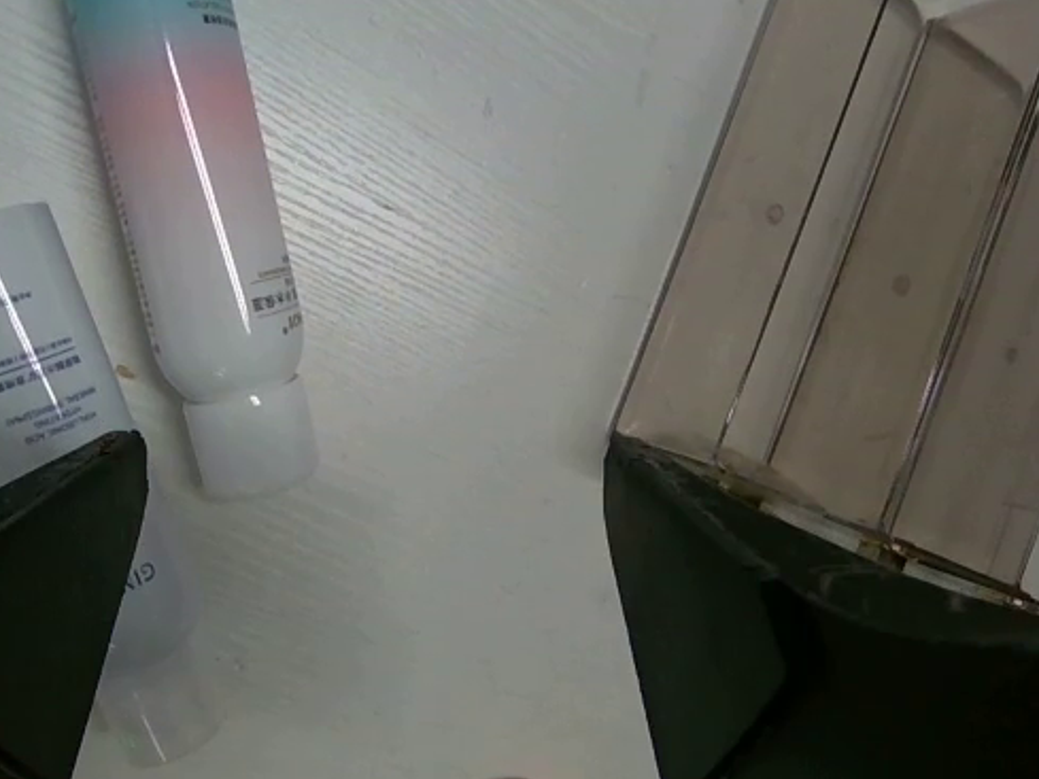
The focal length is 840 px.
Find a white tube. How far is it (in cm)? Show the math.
Pixel: (149, 3)
Endpoints: (122, 224), (271, 189)
Size in pixels = √((271 − 122)² + (224 − 189)²) = 153 px
Real size ≈ 4.2 cm
Distance = focal length × real size / size in pixels = 840 × 4.2 / 153 = 23.1 cm
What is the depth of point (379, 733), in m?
0.300
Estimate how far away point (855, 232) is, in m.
0.352
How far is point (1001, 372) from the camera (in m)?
0.392
